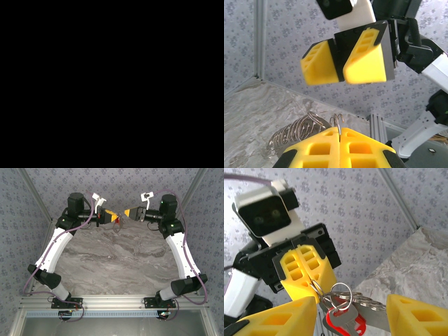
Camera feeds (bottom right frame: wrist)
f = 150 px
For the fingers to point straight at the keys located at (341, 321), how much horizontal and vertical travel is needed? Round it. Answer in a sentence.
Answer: Aligning the claw with the keys located at (341, 321) in the gripper's frame takes 1cm to the left and 4cm down.
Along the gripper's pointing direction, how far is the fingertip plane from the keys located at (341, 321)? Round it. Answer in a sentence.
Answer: Along the tool axis, the keys located at (341, 321) sit beyond the tool tip by 2cm.
